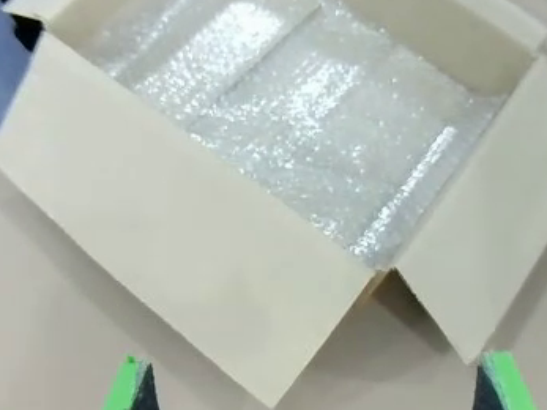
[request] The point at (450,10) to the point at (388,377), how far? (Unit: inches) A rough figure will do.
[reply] The point at (450,10) and the point at (388,377) are 13 inches apart.
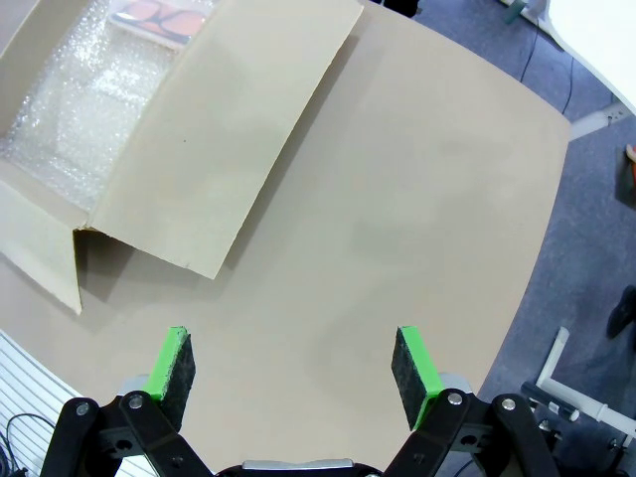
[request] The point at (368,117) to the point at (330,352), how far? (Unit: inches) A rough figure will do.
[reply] The point at (368,117) and the point at (330,352) are 10 inches apart.
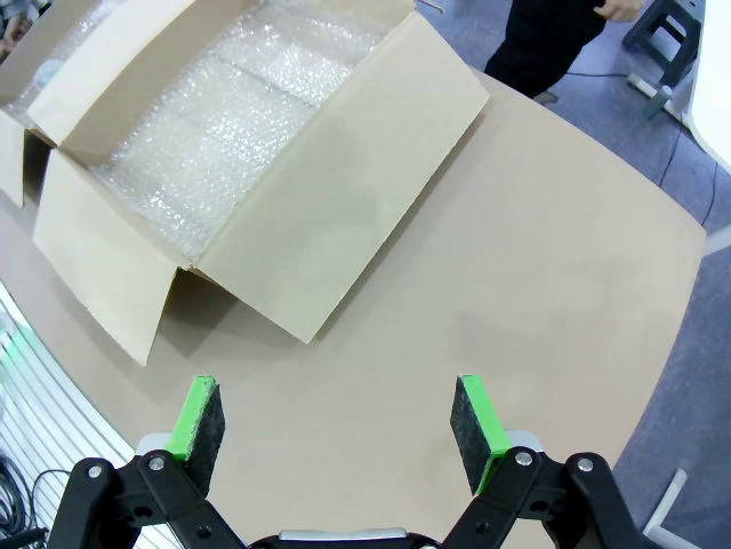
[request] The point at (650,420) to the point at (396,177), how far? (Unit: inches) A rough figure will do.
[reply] The point at (650,420) and the point at (396,177) are 54 inches apart.
